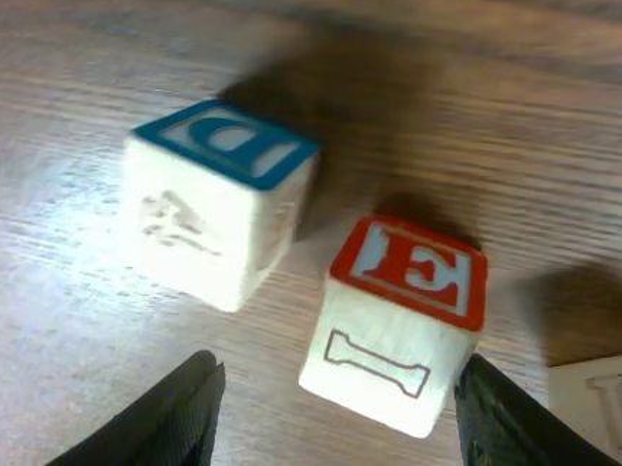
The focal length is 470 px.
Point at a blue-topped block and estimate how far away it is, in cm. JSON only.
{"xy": [218, 199], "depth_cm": 8.6}
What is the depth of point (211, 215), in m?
0.088
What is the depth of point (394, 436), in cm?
14.1
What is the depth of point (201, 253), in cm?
9.2
